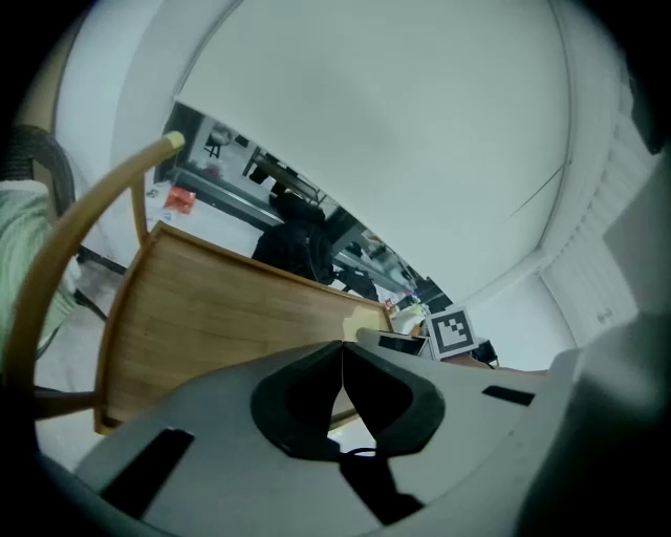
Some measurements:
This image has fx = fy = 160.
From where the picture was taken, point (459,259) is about 112 centimetres away.
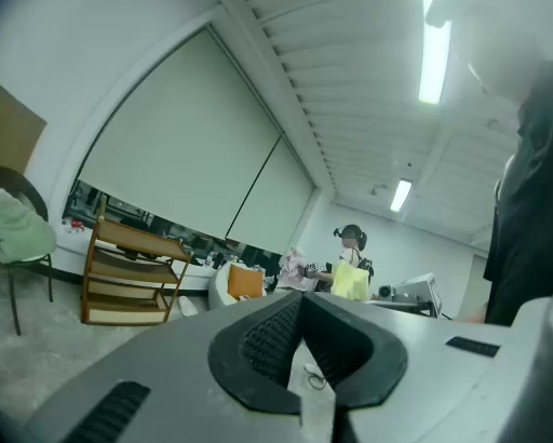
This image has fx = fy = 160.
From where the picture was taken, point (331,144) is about 232 centimetres away.
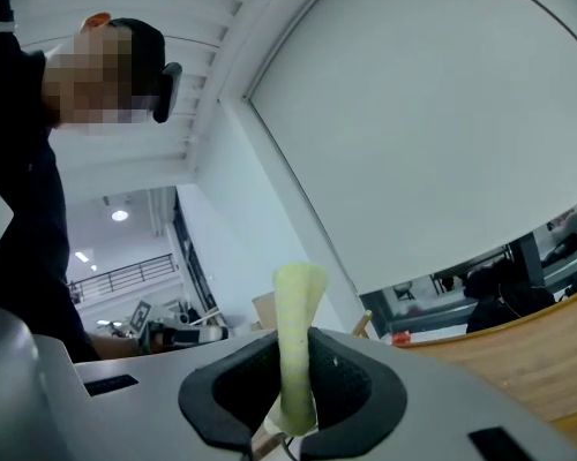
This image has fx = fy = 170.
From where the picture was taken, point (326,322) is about 92 centimetres away.
